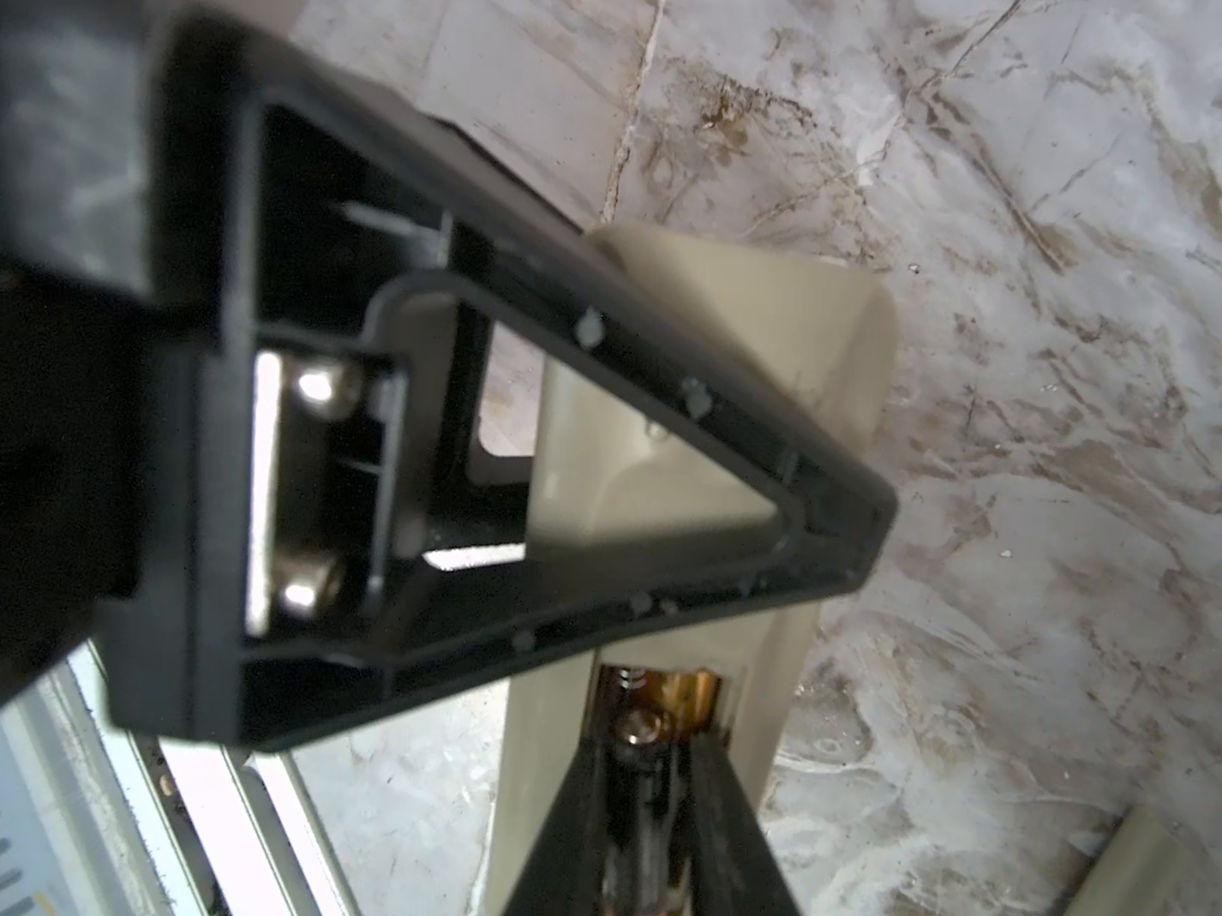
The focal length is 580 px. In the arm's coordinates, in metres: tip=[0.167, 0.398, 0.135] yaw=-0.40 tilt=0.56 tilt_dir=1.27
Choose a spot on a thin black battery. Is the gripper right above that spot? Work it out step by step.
Thin black battery: pixel (641, 832)
Spot straight below the gripper: (641, 769)
Gap right in the image ≈ 0.000 m
Gap up in the image ≈ -0.005 m
Image right, in the arm's axes = (cos(yaw), sin(yaw)) = (cos(-0.40), sin(-0.40)) = (0.921, -0.389)
Image up, in the arm's axes = (-sin(yaw), cos(yaw)) = (0.389, 0.921)
Move = gap right · image right + gap up · image up = 0.000 · (0.921, -0.389) + (-0.005) · (0.389, 0.921) = (-0.002, -0.005) m
Target = tip + move = (0.167, 0.398) + (-0.002, -0.005) = (0.165, 0.393) m
Length of the move = √((-0.002)² + (-0.005)²) = 0.005 m
Lined up (within 0.02 m)? 0.005 < 0.02, so yes
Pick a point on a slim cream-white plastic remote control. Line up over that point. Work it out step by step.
Slim cream-white plastic remote control: pixel (827, 349)
Spot straight below the gripper: (641, 769)
Gap right in the image ≈ 0.025 m
Gap up in the image ≈ 0.059 m
Image right, in the arm's axes = (cos(yaw), sin(yaw)) = (cos(-0.40), sin(-0.40)) = (0.921, -0.389)
Image up, in the arm's axes = (-sin(yaw), cos(yaw)) = (0.389, 0.921)
Move = gap right · image right + gap up · image up = 0.025 · (0.921, -0.389) + 0.059 · (0.389, 0.921) = (0.046, 0.045) m
Target = tip + move = (0.167, 0.398) + (0.046, 0.045) = (0.213, 0.443) m
Length of the move = √(0.046² + 0.045²) = 0.064 m
Already lined up (within 0.02 m)? 0.064 ≥ 0.02, so no
